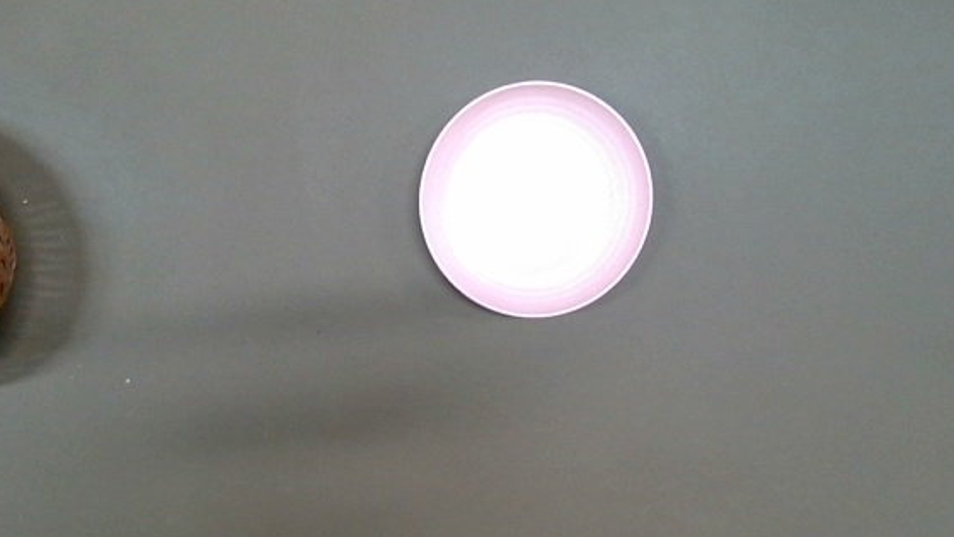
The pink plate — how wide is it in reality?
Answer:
19.8 centimetres
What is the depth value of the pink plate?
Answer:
56.9 centimetres
